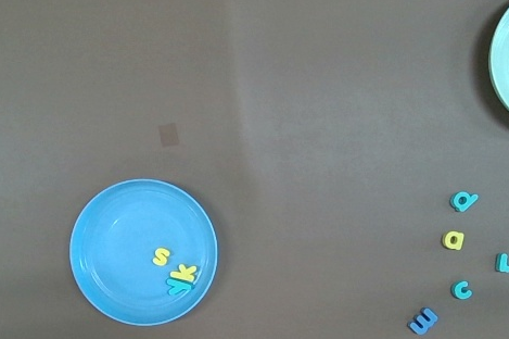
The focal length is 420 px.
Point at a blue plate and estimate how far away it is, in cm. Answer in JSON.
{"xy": [144, 253], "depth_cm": 58.1}
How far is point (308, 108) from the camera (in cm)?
56.9
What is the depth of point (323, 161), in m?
0.575
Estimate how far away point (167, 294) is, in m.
0.583
